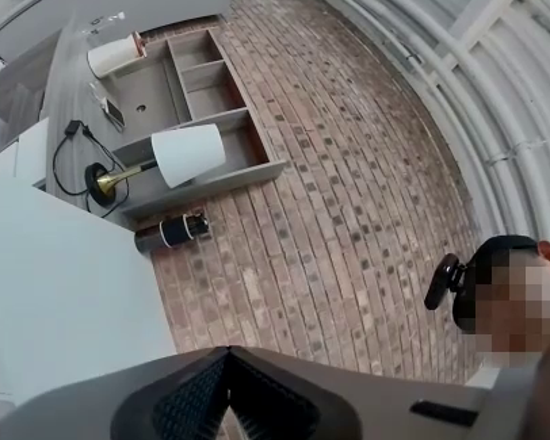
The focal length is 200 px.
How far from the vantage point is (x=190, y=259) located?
2.249 feet

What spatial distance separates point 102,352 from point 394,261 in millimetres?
1036

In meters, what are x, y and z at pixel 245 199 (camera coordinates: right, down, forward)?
(-0.110, -0.080, 0.787)

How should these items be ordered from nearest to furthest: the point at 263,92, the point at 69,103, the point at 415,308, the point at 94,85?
the point at 69,103
the point at 94,85
the point at 415,308
the point at 263,92

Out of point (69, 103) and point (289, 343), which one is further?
point (289, 343)

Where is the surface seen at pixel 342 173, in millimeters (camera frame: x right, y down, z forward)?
(292, -201, 904)

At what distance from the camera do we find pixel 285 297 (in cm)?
71.8

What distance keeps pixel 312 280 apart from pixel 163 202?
60.6 centimetres

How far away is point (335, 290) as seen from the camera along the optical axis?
0.762 m

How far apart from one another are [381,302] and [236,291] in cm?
59.5

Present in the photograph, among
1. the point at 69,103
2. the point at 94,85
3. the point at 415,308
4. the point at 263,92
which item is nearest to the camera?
the point at 69,103

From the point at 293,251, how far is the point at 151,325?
554 mm

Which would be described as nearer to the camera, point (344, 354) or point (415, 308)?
point (344, 354)

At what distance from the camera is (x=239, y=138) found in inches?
32.44

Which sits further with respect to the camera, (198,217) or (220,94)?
(220,94)

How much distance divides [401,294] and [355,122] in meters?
0.827

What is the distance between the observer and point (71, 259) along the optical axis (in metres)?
0.255

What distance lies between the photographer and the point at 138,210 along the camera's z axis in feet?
1.959

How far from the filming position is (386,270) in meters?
0.830

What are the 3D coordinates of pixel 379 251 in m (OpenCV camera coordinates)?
(0.445, 0.120, 0.845)

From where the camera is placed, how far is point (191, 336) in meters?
0.612

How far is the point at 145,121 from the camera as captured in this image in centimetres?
77.9

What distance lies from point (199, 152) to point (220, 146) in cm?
5.4
